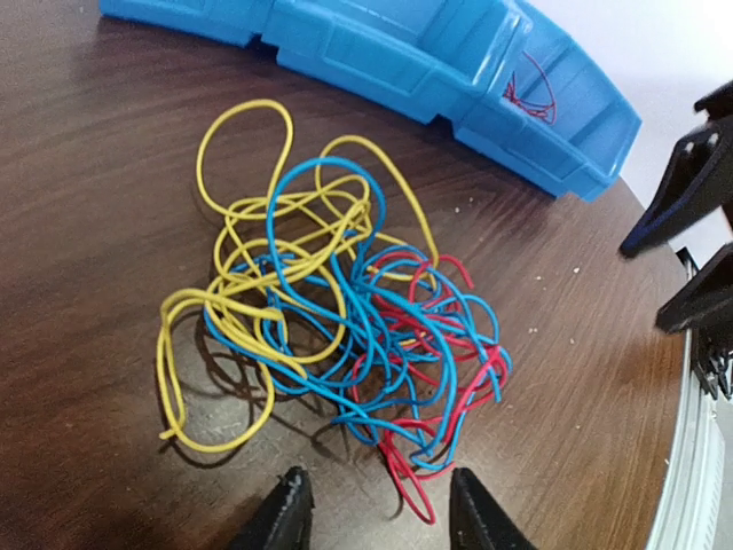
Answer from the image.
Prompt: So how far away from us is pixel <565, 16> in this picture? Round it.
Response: approximately 49 centimeters

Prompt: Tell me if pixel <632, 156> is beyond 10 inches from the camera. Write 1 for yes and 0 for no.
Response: 1

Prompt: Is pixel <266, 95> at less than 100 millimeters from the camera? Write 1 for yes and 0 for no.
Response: 0

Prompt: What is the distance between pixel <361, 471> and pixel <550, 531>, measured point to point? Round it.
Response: approximately 11 centimeters

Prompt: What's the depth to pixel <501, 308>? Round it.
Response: approximately 22 centimeters

